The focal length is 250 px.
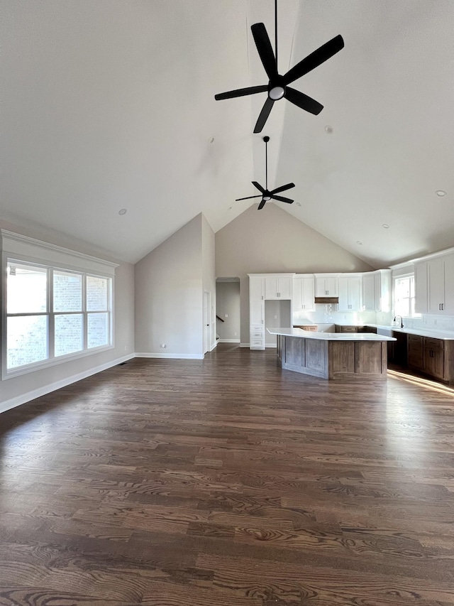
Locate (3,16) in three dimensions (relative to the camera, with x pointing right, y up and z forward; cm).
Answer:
(-170, 218, 191)

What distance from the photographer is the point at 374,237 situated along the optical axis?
6453 mm

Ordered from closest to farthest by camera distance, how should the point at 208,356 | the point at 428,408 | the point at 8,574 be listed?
the point at 8,574 < the point at 428,408 < the point at 208,356

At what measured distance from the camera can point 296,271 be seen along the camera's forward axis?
28.6 ft

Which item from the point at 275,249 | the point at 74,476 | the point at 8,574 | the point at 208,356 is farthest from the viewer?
the point at 275,249

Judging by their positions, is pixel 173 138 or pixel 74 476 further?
pixel 173 138

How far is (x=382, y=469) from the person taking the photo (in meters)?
2.12

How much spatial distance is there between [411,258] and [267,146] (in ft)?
14.8

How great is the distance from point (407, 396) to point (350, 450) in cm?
223

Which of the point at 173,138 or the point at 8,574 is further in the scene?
the point at 173,138

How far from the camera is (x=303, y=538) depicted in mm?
1484

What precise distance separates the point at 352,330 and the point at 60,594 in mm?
8228

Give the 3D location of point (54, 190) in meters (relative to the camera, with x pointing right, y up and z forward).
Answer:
(-2.35, 1.53, 3.41)

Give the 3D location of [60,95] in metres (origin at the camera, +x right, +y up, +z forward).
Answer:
(-1.65, 2.06, 2.48)

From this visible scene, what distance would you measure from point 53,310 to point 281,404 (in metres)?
4.12

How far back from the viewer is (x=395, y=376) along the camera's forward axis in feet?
16.9

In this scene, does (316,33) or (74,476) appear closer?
(74,476)

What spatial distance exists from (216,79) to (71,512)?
4.85 metres

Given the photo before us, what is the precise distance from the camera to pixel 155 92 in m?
3.07

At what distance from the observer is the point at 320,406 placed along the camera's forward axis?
3525 mm

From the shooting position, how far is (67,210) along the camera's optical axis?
152 inches

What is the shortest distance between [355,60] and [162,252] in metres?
5.26

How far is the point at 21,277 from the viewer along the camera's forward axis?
3816 mm
